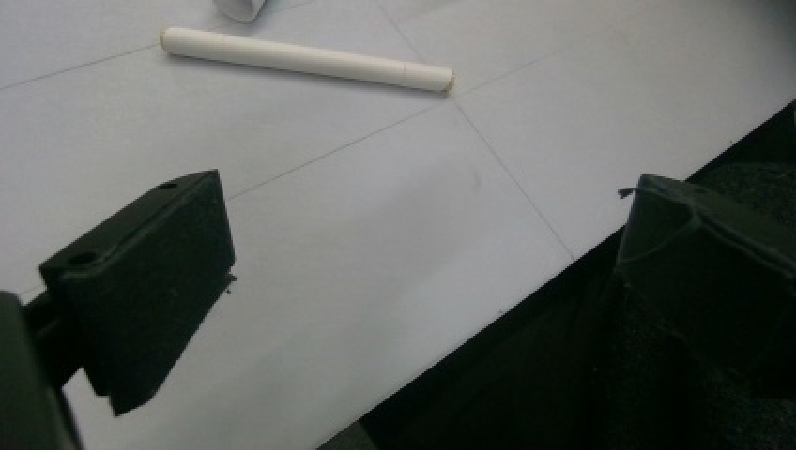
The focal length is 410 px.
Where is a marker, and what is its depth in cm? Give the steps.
Pixel: (306, 60)
Endpoints: (159, 39), (453, 82)
Span in pixels = sqrt((453 - 159)^2 + (82 - 39)^2) = 297 px
Real span ≈ 14.6 cm
Distance = focal length * real span / span in pixels = 410 * 14.6 / 297 = 20.2 cm
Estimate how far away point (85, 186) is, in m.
0.168
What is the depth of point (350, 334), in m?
0.167
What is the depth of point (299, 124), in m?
0.199
